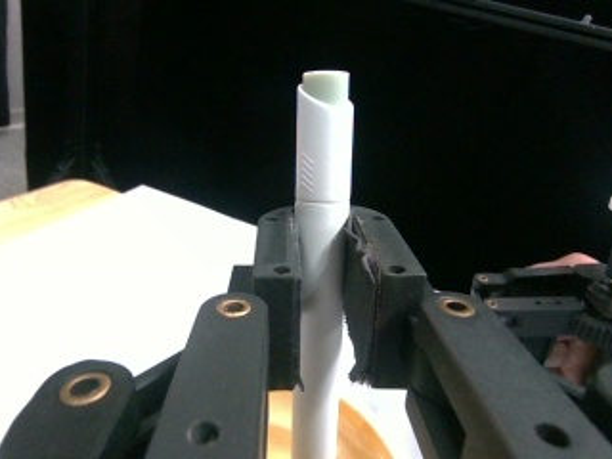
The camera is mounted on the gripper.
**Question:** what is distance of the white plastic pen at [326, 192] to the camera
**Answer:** ~8.7 centimeters

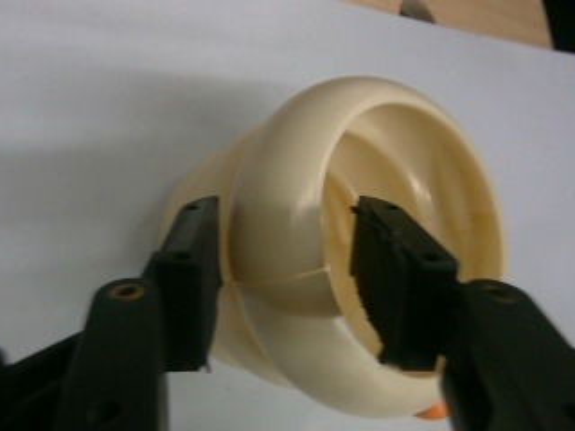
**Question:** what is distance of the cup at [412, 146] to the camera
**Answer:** ~13.3 centimeters

